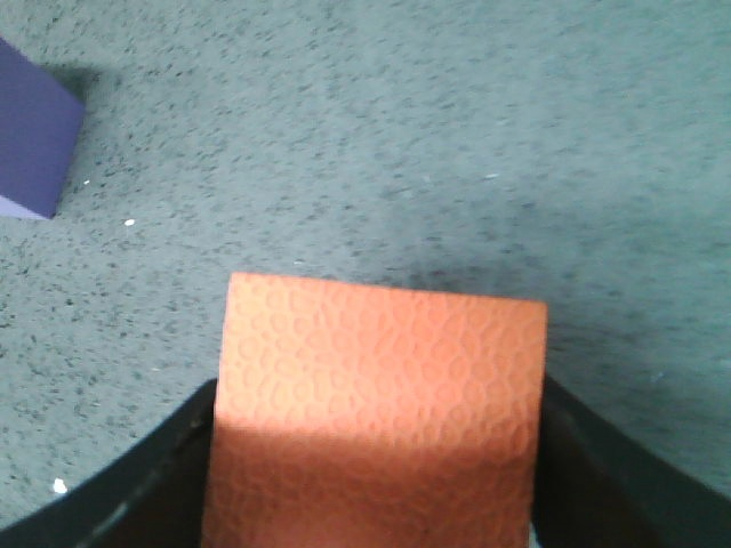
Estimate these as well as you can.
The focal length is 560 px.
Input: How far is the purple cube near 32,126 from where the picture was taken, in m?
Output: 0.24 m
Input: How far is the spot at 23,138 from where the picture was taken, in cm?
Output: 23 cm
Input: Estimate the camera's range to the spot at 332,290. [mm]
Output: 102 mm
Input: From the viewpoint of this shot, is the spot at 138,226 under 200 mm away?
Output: No
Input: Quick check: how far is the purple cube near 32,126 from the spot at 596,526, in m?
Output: 0.26 m
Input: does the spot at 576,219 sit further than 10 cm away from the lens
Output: Yes
